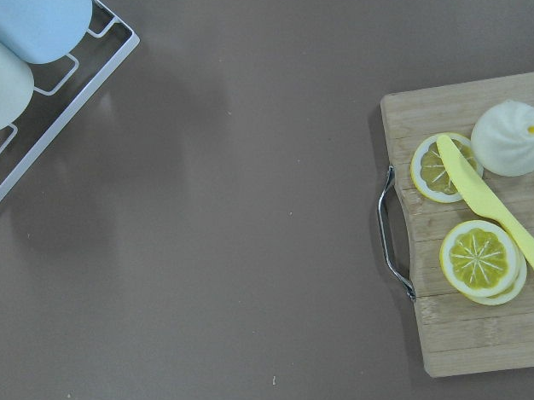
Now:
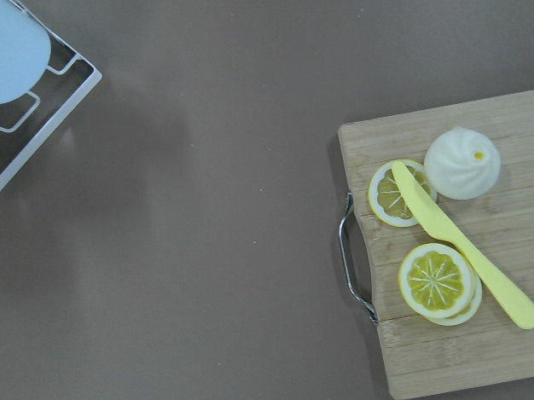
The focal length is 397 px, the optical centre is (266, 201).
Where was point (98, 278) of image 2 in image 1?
[134, 243]
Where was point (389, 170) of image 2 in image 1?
[434, 143]
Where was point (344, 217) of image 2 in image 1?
[384, 191]
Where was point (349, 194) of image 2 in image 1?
[390, 168]
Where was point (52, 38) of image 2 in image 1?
[93, 0]
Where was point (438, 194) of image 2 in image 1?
[485, 170]
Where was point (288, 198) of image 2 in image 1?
[327, 169]
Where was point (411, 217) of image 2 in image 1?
[455, 192]
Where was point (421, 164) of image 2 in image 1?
[468, 138]
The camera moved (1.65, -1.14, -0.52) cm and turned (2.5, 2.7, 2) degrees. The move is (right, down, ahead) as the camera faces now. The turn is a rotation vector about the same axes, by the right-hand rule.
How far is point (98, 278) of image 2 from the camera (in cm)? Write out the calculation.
Same point in image 1: (134, 243)
Lens distortion: small
With the camera's turn undone = (134, 243) rotated by (-2.5, -2.7, -2) degrees = (114, 267)
Disparity in x = 114 - 98 = 16 px
Pixels from centre = 114 - 266 = -152 px
Depth = (focal length * move right - pixels from centre * move ahead) / disparity = (397 * 1.65 - (-152) * (-0.52)) / 16 = (655.05 - 79.04) / 16 = 576.01 / 16 = 36.0 cm
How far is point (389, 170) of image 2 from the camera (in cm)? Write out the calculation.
Same point in image 1: (434, 143)
Lens distortion: small
With the camera's turn undone = (434, 143) rotated by (-2.5, -2.7, -2) degrees = (410, 156)
Disparity in x = 410 - 389 = 21 px
Pixels from centre = 410 - 266 = 144 px
Depth = (focal length * move right - pixels from centre * move ahead) / disparity = (397 * 1.65 - 144 * (-0.52)) / 21 = (655.05 - (-74.88)) / 21 = 729.93 / 21 = 34.8 cm
